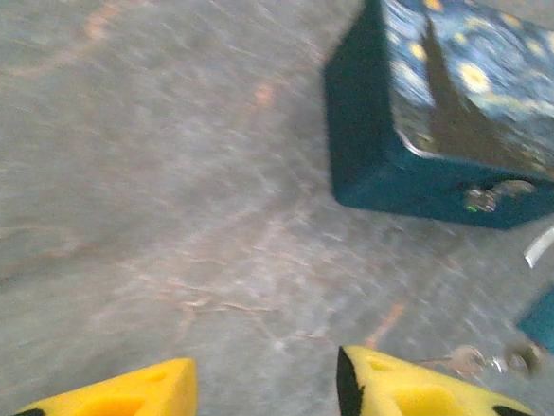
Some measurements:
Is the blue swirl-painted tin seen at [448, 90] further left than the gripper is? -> no
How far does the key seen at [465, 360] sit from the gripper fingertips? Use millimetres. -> 203 millimetres
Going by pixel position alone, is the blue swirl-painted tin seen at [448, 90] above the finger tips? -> yes
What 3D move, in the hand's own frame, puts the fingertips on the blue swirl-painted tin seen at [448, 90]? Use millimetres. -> right 99 millimetres, up 52 millimetres and forward 148 millimetres
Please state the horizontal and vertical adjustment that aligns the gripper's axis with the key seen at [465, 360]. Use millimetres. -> right 129 millimetres and down 110 millimetres
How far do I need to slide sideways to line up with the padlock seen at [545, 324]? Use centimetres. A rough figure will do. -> right 12 centimetres
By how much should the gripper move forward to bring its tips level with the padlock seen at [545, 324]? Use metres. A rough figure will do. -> 0.05 metres
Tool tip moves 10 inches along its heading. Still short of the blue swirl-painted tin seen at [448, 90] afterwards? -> no
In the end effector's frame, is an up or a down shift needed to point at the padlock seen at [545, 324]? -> down
